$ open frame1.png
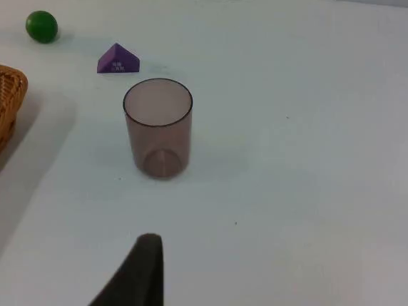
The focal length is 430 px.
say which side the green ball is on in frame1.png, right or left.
left

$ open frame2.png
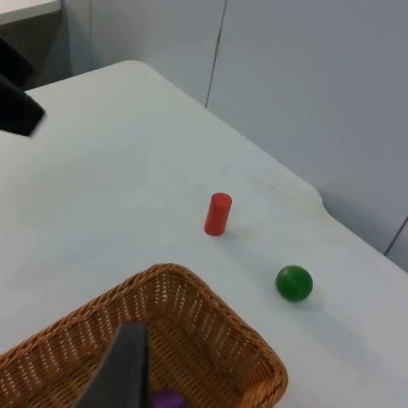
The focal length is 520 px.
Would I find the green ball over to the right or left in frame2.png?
right

